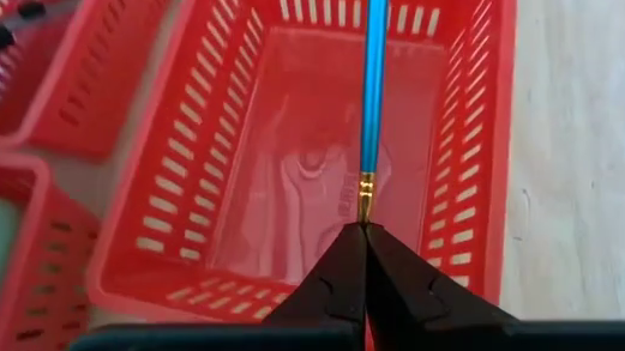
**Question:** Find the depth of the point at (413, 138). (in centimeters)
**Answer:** 17.3

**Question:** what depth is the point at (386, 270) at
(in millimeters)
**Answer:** 77

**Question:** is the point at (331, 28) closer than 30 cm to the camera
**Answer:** Yes.

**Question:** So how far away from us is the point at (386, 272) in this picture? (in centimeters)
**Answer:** 7.6

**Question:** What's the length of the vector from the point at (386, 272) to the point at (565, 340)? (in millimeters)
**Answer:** 43

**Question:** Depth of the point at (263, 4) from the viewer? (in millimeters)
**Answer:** 179

